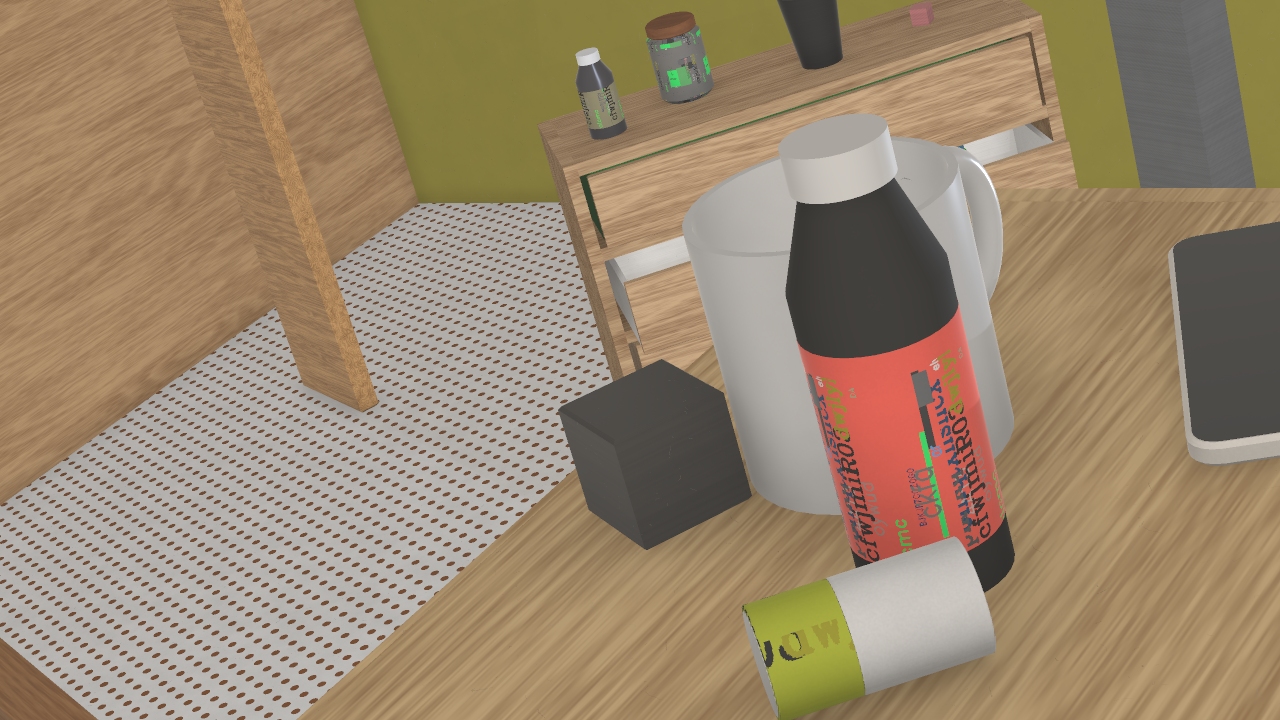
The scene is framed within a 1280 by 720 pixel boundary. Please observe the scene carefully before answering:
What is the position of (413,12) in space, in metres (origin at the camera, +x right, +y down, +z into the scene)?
(-0.453, -0.694, 4.801)

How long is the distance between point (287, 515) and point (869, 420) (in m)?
3.269

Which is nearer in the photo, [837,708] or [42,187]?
[837,708]

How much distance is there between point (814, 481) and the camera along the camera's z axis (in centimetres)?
73.9

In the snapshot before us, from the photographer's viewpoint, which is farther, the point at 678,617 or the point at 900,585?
the point at 678,617

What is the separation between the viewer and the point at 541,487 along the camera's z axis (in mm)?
3708

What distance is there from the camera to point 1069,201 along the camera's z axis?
2.995 ft

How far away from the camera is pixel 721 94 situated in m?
3.183

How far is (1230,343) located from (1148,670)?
0.167 metres

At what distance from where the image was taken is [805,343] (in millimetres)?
657

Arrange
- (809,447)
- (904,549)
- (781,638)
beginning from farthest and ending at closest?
(809,447) → (904,549) → (781,638)

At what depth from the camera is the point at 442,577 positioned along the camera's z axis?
138.89 inches

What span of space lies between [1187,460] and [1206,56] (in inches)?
91.97

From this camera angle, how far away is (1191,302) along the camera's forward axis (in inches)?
31.13

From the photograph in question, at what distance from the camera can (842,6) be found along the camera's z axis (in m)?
4.238

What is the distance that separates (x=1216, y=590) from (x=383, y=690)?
24.5 centimetres

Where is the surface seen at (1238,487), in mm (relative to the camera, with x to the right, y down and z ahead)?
(173, 37, 695)

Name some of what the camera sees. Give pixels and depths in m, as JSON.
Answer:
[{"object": "block", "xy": [655, 453], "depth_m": 0.743}, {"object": "bottle", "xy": [887, 354], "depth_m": 0.645}]
